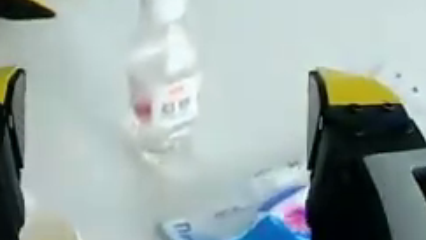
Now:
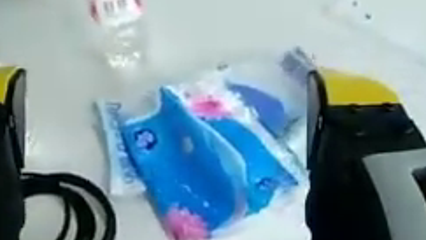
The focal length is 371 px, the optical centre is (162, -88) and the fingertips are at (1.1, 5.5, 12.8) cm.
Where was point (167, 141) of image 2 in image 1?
out of view
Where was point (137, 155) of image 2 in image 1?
out of view
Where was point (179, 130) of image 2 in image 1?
out of view
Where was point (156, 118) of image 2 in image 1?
out of view
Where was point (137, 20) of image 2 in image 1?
[193, 118]
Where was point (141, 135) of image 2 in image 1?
out of view
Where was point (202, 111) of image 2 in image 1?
[294, 223]
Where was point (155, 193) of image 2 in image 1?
out of view
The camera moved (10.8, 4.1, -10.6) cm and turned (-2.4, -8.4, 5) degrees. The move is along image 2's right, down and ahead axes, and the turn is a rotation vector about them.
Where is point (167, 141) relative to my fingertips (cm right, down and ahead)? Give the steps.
Match in image 1: out of view, so can't triangulate
Depth: about 25.9 cm
Right of the camera: about 0.4 cm
Down from the camera: about 18.6 cm
From the fingertips = (right, down, depth) - fingertips = (0.4, 18.6, 25.9) - (1.1, 5.5, 12.8) = (-0.7, 13.1, 13.1) cm
Would closing now pinch that exact spot? no
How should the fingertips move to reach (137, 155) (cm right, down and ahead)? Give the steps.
Match in image 1: out of view, so can't triangulate
Depth: about 25.2 cm
Right of the camera: about -2.0 cm
Down from the camera: about 19.6 cm
From the fingertips = (right, down, depth) - fingertips = (-2.0, 19.6, 25.2) - (1.1, 5.5, 12.8) = (-3.1, 14.1, 12.4) cm
Would closing now pinch that exact spot? no
